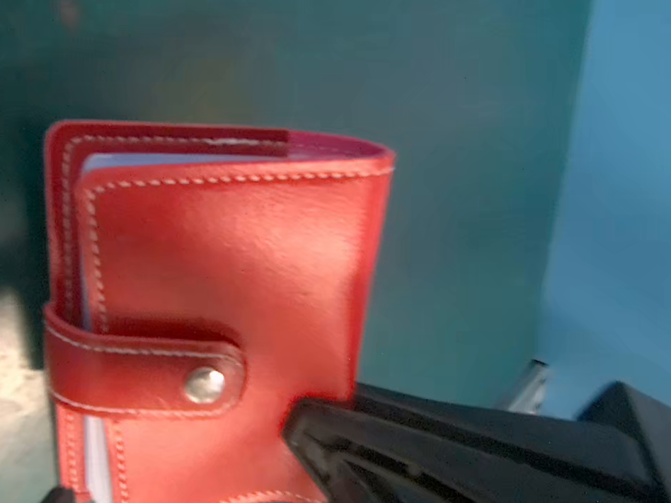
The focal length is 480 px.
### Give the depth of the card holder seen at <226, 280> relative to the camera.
0.105 metres, roughly.

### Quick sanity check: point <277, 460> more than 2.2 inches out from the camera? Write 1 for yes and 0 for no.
1

